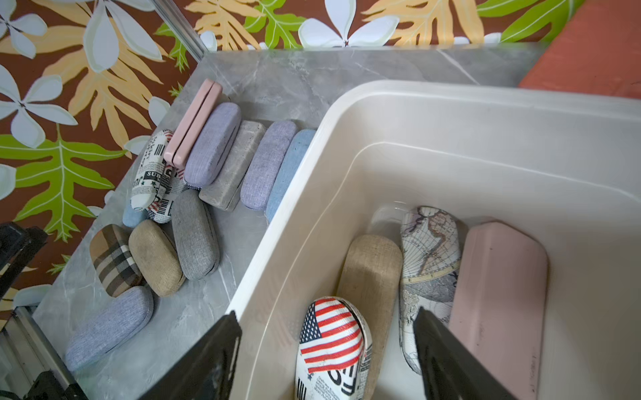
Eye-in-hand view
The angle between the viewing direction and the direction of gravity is 30 deg.
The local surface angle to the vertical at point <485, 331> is 66 deg.
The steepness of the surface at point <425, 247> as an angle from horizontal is 9 deg.
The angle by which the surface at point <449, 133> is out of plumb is 8 deg.
